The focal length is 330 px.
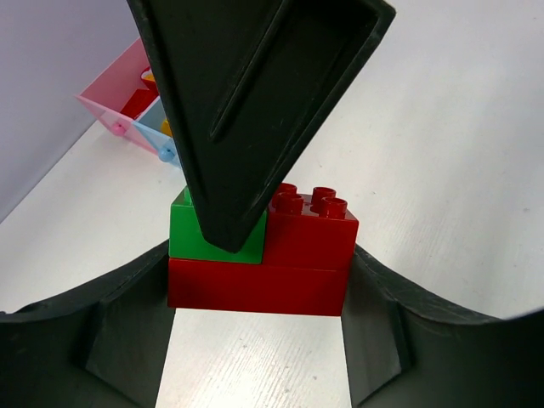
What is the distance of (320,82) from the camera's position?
0.086 m

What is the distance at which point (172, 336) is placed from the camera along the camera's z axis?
32.2 centimetres

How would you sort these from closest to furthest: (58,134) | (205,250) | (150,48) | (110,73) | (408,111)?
1. (150,48)
2. (205,250)
3. (408,111)
4. (110,73)
5. (58,134)

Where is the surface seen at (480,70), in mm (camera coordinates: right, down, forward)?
(246, -160, 380)

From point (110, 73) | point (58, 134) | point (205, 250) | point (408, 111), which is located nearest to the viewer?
point (205, 250)

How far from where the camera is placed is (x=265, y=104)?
0.287 feet

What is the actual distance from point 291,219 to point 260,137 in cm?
3.1

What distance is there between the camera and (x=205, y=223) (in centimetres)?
10.3

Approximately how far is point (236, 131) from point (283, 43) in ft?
0.081

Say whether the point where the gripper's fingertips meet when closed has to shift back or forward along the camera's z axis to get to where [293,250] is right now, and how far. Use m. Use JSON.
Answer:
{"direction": "back", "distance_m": 0.037}

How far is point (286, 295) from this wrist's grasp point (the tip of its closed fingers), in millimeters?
37

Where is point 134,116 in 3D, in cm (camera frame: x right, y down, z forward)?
(-19.9, -13.8, 49.1)

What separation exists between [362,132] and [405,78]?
0.096 meters

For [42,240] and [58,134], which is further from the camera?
[58,134]

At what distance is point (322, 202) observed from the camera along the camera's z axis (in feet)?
0.383

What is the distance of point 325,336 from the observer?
28.3 cm

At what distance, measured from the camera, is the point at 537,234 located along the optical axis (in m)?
0.276

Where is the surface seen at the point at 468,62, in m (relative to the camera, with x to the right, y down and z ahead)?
(0.238, -0.174, 0.391)

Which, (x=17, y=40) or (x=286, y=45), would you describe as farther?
(x=17, y=40)

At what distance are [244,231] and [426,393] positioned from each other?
0.062 meters

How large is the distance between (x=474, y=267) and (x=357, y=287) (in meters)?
0.224

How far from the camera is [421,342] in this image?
62 millimetres

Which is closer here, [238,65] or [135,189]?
[238,65]

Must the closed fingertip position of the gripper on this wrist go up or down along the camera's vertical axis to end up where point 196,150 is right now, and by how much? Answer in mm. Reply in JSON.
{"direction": "up", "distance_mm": 33}

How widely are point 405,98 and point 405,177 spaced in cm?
11.4

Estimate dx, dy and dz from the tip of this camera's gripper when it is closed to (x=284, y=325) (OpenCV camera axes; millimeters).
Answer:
(20, 87, 149)

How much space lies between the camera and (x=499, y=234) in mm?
284
